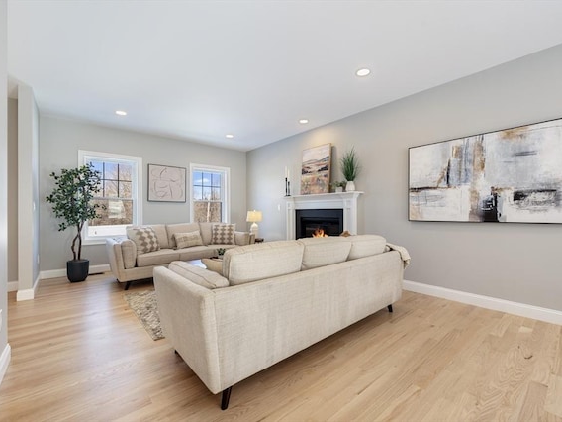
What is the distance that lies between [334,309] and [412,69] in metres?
2.76

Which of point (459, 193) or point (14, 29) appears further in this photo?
point (459, 193)

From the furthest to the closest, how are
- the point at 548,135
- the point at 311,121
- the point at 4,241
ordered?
the point at 311,121 > the point at 548,135 > the point at 4,241

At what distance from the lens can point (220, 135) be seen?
539cm

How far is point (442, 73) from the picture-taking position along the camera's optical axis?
3.02 m

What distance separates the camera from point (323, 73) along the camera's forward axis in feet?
9.94

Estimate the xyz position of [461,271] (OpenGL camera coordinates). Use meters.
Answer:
(2.21, -0.74, -3.13)

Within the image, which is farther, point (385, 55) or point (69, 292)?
point (69, 292)

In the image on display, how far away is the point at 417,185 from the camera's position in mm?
3478

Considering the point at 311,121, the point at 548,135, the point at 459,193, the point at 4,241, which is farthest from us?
the point at 311,121

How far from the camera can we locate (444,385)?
163 cm

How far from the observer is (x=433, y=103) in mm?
3369

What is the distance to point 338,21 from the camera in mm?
2184

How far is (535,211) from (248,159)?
5.56m

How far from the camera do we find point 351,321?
2242 mm

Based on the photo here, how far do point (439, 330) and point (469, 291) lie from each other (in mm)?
1044

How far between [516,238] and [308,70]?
2918mm

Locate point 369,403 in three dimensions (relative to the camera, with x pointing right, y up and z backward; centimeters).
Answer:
(51, -111, -149)

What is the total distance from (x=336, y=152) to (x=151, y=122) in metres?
3.32

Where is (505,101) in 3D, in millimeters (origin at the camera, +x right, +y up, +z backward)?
(2470, 1204, -2811)

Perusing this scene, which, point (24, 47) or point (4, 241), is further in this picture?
point (24, 47)

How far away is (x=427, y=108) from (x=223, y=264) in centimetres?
338

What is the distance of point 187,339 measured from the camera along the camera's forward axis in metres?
1.60
